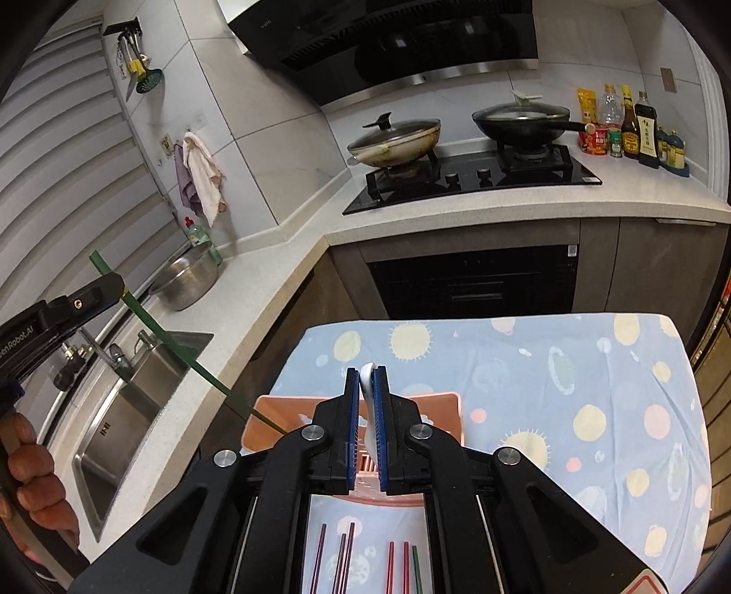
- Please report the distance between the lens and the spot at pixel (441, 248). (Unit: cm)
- Estimated at 69.4 centimetres.
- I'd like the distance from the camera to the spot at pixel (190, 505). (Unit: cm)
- Roughly 4.2 centimetres.
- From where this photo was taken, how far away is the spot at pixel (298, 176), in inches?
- I'd say 34.6 inches.
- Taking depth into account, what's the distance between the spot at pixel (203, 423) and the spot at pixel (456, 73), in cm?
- Just about 125.0 centimetres.
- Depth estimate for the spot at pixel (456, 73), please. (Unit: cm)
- Estimated at 72.6 centimetres.
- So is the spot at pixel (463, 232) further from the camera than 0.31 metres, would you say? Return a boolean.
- True
